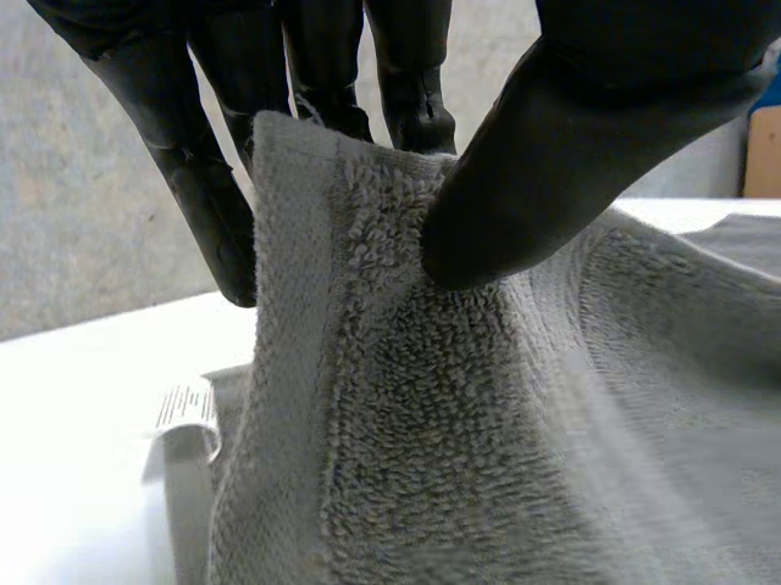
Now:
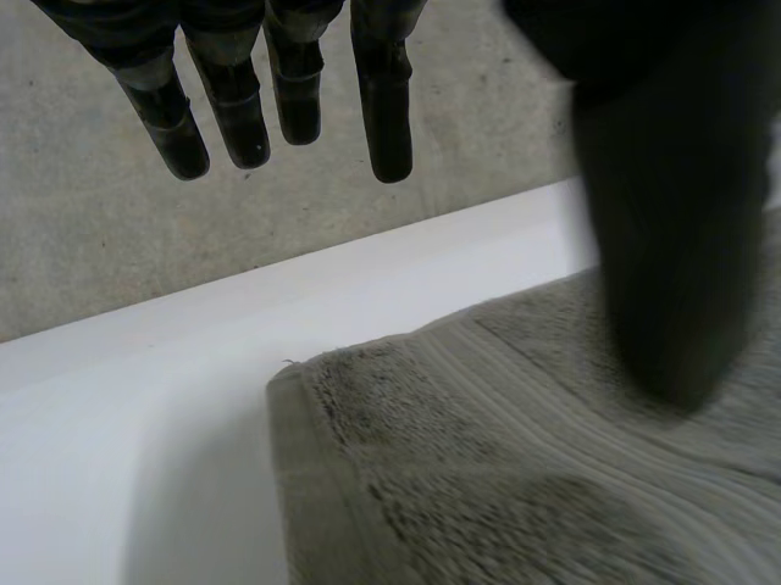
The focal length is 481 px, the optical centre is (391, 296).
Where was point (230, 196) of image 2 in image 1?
[132, 236]
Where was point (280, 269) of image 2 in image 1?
[179, 307]
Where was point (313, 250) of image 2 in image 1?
[213, 290]
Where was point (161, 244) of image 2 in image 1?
[57, 278]
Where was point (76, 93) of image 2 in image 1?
out of view
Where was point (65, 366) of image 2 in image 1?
out of view
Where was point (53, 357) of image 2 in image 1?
out of view
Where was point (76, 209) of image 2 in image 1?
out of view
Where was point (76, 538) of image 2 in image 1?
out of view
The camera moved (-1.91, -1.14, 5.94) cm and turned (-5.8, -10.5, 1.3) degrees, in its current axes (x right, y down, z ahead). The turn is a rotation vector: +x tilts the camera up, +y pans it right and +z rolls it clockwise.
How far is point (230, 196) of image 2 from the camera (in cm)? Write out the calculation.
Match in image 1: (132, 236)
Lens distortion: small
Corrected for the turn = (132, 236) rotated by (5.8, 10.5, -1.3) degrees = (232, 197)
Disparity in x = 232 - 230 = 2 px, too small to triangulate
Depth by eye ≈ 51.1 cm
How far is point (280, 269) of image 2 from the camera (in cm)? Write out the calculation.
Match in image 1: (179, 307)
Lens distortion: small
Corrected for the turn = (179, 307) rotated by (5.8, 10.5, -1.3) degrees = (277, 262)
Disparity in y = 262 - 269 = -7 px, too small to triangulate
Depth by eye ≈ 51.6 cm
